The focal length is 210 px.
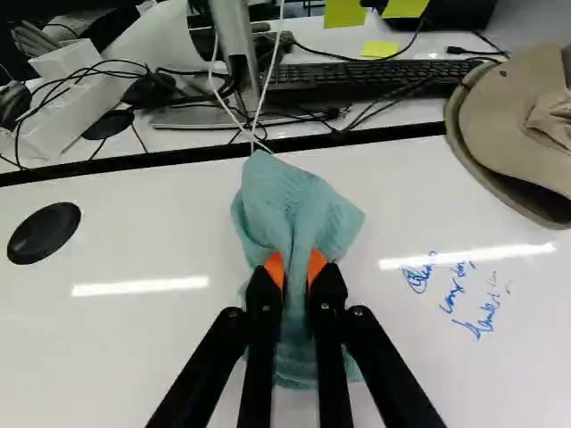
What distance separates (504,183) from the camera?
257 millimetres

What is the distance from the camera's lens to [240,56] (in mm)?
286

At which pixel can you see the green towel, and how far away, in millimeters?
(294, 209), 163 millimeters

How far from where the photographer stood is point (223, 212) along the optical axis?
256 millimetres

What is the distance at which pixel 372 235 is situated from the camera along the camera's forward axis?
0.230 metres

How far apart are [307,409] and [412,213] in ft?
0.701

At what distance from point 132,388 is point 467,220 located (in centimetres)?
35.4

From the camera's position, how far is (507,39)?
1.422ft

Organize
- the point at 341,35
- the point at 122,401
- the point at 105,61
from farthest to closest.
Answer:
the point at 341,35, the point at 105,61, the point at 122,401

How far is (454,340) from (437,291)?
4.0 cm

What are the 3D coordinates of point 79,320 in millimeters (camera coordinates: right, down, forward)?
(-198, 92, 191)

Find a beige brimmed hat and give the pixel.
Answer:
[517,99]

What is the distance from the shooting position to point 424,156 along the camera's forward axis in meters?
0.295

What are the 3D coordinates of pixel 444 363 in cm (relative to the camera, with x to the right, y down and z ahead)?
(11.9, 11.1, 16.4)

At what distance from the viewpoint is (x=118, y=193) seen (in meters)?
0.281

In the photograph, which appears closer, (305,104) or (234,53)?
(234,53)

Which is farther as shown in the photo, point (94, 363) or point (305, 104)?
point (305, 104)

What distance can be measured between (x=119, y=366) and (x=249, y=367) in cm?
15.4

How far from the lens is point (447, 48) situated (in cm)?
46.5
